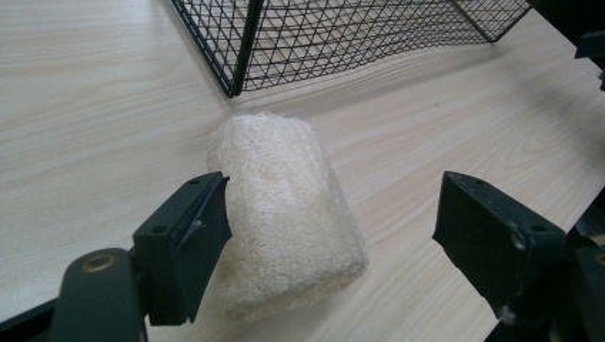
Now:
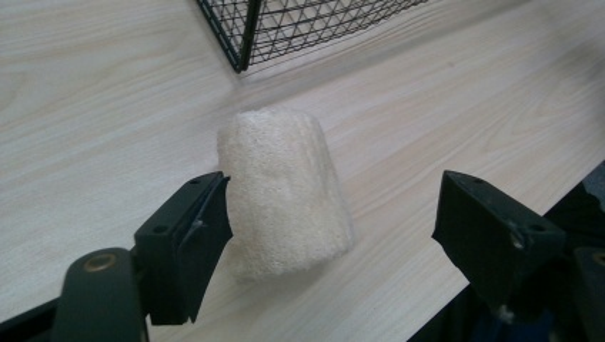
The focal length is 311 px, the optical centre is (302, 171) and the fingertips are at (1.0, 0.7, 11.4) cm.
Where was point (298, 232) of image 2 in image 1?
[305, 239]
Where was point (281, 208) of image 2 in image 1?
[283, 213]
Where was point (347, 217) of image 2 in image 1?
[358, 229]
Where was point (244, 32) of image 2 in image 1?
[240, 49]
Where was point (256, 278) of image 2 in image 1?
[252, 301]
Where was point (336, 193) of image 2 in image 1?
[343, 204]
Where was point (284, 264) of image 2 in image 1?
[289, 278]
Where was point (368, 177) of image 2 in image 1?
[369, 207]
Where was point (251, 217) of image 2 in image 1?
[247, 224]
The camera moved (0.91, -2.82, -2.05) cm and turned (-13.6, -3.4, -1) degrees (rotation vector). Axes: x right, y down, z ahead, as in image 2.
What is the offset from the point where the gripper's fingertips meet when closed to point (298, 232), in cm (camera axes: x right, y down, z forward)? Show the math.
In image 1: (305, 239)
Lens distortion: small
With the camera's turn undone = (305, 239) rotated by (13.6, 3.4, 1) degrees = (323, 164)
Shift in y = 164 − 232 = -68 px
Pixels from centre = 164 − 171 = -7 px
Depth = (focal length × move down − pixels from centre × move ahead) / shift = (311 × (-2.82) − (-7) × (-2.05)) / (-68) = (-877.02 − 14.35) / (-68) = -891.37 / (-68) = 13.1 cm
Right of the camera = (x − centre x) × depth / focal length = (298 − 302) × 13.1 / 311 = -0.2 cm
Down from the camera = (y − centre y) × depth / focal length = (232 − 171) × 13.1 / 311 = 2.6 cm
Offset = (right, down, depth) − fingertips = (-0.2, 2.6, 13.1) − (1.0, 0.7, 11.4) = (-1.2, 1.9, 1.7) cm
Between the fingers? no
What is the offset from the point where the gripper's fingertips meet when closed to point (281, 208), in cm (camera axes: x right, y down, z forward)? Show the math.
In image 1: (283, 213)
Lens distortion: small
With the camera's turn undone = (283, 213) rotated by (13.6, 3.4, 1) degrees = (302, 139)
Shift in y = 139 − 208 = -69 px
Pixels from centre = 139 − 171 = -32 px
Depth = (focal length × move down − pixels from centre × move ahead) / shift = (311 × (-2.82) − (-32) × (-2.05)) / (-69) = (-877.02 − 65.6) / (-69) = -942.62 / (-69) = 13.7 cm
Right of the camera = (x − centre x) × depth / focal length = (281 − 302) × 13.7 / 311 = -0.9 cm
Down from the camera = (y − centre y) × depth / focal length = (208 − 171) × 13.7 / 311 = 1.6 cm
Offset = (right, down, depth) − fingertips = (-0.9, 1.6, 13.7) − (1.0, 0.7, 11.4) = (-1.9, 0.9, 2.3) cm
Between the fingers? no
